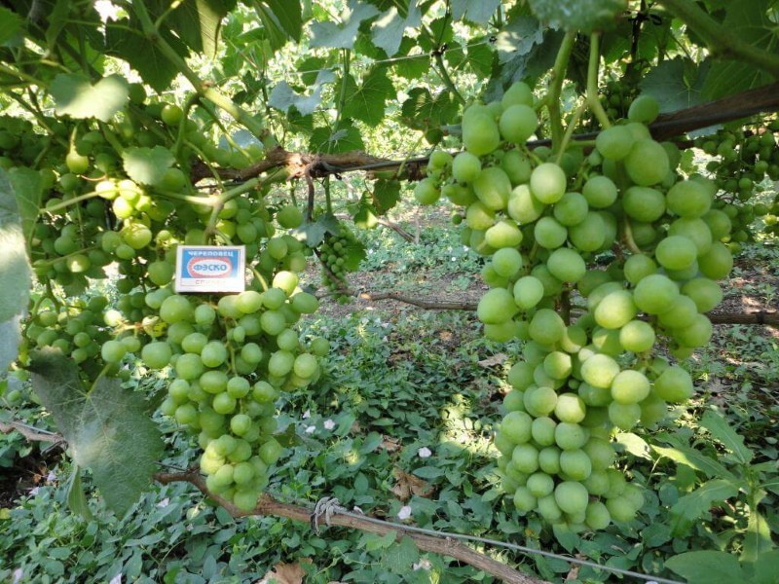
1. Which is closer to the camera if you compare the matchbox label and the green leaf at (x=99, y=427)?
the matchbox label
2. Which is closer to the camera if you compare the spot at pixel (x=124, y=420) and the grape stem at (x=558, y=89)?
the grape stem at (x=558, y=89)
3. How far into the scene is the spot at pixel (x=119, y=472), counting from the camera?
51.6 cm
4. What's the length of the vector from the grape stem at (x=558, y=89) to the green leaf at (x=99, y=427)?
43.7 cm
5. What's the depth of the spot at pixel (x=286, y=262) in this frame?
52.4 cm
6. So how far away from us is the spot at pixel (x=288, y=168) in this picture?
53.3 cm
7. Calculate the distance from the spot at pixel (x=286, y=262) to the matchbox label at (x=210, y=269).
8.2 cm
